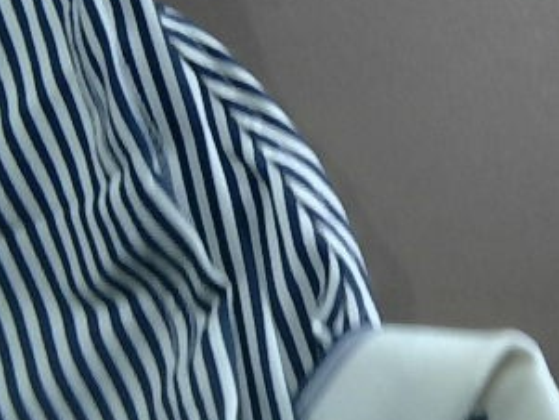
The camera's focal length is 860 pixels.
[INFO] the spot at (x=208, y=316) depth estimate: 22 centimetres
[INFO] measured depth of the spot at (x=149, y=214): 23 centimetres
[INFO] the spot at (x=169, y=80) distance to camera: 24 centimetres
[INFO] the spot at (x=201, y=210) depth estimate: 23 centimetres
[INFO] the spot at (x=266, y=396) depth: 21 centimetres
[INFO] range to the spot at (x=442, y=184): 23 centimetres
